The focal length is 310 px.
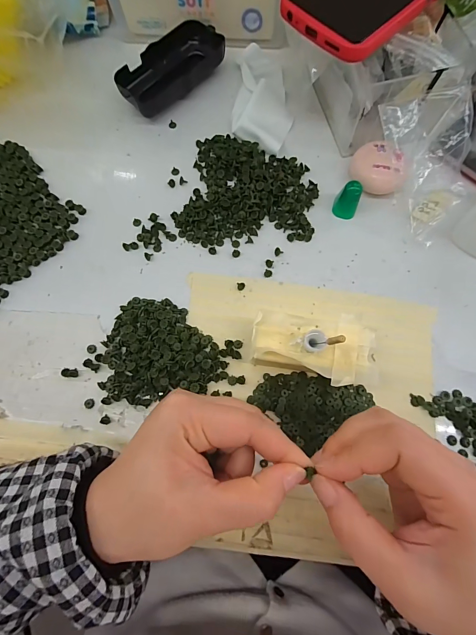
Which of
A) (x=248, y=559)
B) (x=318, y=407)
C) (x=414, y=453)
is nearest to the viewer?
(x=414, y=453)

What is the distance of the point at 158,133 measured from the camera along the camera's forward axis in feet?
1.006

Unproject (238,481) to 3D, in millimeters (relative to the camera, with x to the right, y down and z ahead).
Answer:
(0, 82, 155)

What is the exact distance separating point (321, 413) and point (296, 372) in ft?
0.117

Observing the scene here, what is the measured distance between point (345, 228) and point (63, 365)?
0.260 meters

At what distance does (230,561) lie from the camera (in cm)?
32.1

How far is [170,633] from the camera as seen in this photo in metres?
0.256

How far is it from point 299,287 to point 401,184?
126 millimetres

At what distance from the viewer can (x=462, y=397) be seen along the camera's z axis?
0.236 m

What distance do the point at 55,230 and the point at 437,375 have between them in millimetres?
338

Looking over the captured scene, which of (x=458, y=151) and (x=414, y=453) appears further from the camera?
(x=458, y=151)

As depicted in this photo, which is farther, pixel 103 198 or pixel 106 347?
pixel 103 198

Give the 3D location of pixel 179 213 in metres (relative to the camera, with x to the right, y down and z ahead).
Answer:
(-0.051, -0.092, 0.277)

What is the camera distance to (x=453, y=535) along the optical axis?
0.463ft

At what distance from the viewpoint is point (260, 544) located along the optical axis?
0.213m

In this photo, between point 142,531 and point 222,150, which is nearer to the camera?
point 142,531

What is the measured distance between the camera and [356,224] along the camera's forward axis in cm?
27.7

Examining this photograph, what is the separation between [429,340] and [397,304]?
37 mm

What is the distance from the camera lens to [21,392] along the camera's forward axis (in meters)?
0.243

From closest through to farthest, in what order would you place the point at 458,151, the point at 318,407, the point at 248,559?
the point at 318,407
the point at 458,151
the point at 248,559

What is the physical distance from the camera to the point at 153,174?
0.293 m

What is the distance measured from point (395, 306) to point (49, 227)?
0.992 feet

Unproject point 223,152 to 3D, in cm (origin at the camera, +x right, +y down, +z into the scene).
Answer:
(-1.3, -14.7, 28.1)
